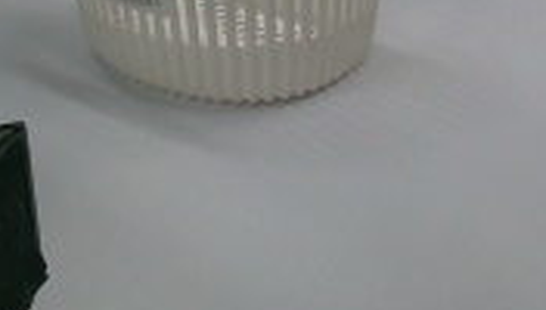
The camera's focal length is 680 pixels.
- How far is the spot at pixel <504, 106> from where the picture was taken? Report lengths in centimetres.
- Roughly 29.4 cm.
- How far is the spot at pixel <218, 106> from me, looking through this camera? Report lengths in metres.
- Roughly 0.297 m.
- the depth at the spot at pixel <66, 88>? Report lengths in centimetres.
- Roughly 31.1 cm.
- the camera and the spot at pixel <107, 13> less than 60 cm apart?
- Yes.
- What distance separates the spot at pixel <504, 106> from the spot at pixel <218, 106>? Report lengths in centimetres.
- Roughly 12.5 cm.
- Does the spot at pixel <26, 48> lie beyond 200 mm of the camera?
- Yes.
